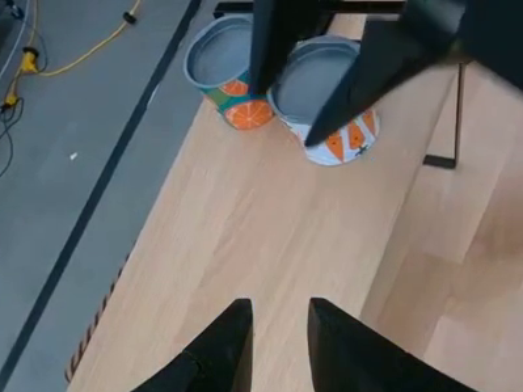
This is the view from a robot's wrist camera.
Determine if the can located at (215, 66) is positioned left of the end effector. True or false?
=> true
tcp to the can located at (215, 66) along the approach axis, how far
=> around 24.9 cm
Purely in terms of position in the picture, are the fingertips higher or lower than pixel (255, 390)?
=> higher
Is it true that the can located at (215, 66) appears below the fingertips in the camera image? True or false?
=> false
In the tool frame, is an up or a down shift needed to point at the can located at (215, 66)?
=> up
